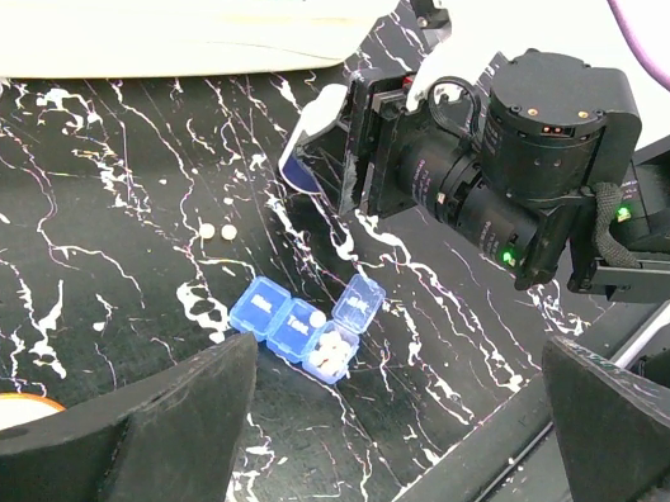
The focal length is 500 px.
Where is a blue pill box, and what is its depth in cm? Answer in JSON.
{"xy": [265, 299], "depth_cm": 33.6}
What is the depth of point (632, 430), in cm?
9.3
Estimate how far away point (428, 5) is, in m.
0.253
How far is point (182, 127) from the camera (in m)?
0.406
